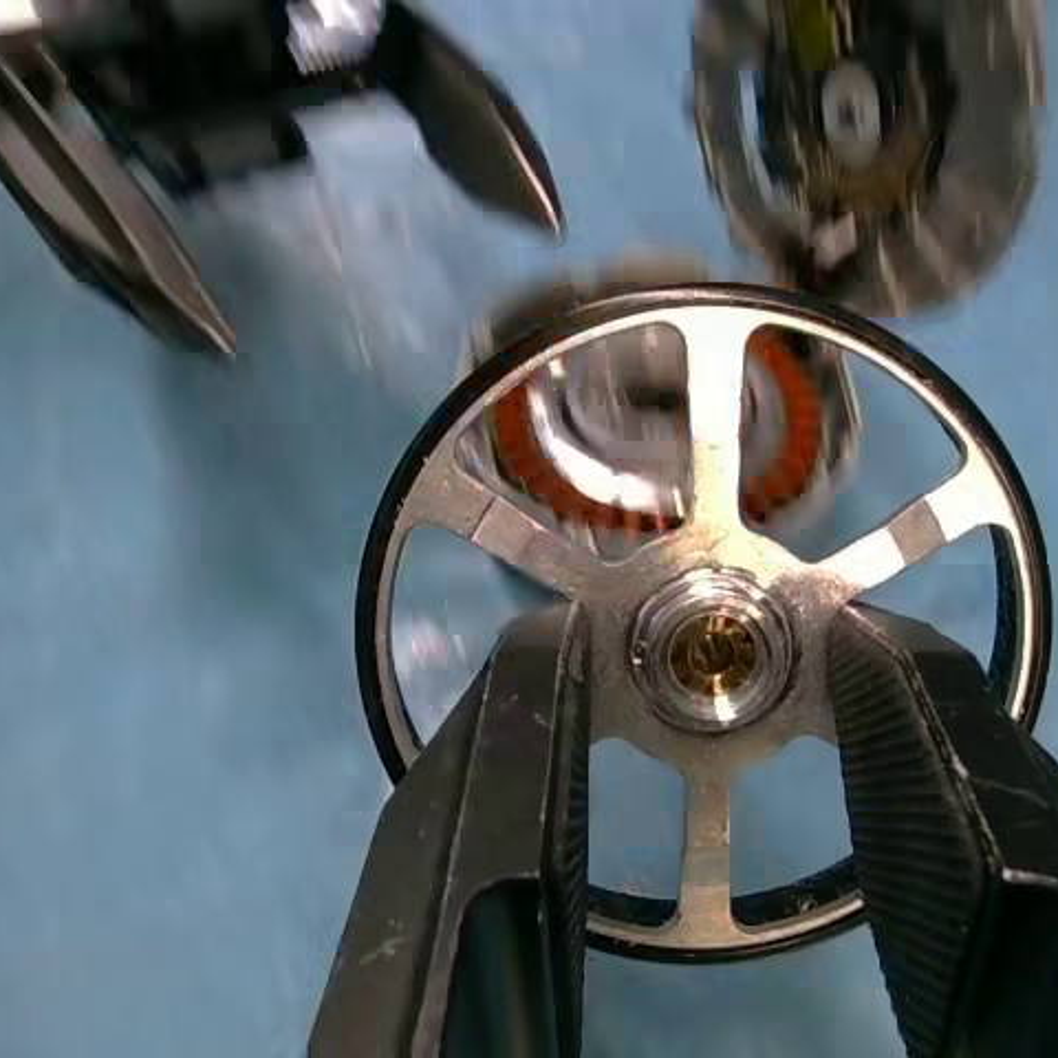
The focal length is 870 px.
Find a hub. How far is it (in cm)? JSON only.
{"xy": [708, 649], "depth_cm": 9.5}
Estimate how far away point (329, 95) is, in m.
0.19
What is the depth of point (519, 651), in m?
0.08
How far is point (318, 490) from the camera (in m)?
0.21
